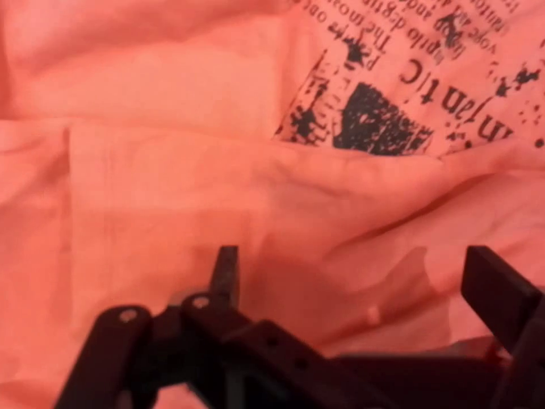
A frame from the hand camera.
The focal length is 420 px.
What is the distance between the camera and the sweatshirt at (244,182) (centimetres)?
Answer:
20.5 cm.
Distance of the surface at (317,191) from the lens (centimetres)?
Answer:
20.4 cm.
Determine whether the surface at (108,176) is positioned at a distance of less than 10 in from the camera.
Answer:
Yes.
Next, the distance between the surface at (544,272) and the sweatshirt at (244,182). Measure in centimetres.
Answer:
16.0 cm.
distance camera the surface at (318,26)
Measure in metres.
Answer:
0.179 m.
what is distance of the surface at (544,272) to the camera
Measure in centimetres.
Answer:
21.5 cm.
